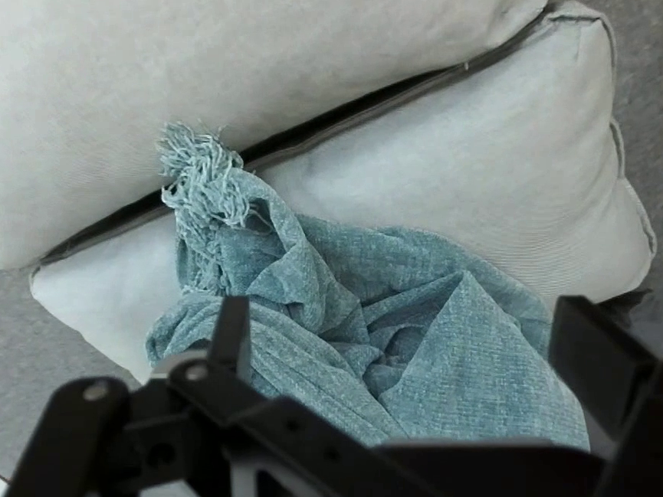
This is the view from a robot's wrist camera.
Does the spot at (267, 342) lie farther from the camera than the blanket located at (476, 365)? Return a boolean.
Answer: False
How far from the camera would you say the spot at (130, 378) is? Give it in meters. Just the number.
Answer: 0.998
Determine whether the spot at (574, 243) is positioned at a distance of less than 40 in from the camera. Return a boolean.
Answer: True
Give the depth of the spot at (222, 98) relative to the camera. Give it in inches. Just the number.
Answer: 19.6
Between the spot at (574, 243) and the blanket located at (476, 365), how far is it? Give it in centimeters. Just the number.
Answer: 18.2
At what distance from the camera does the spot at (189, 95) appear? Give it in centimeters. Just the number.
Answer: 49.8
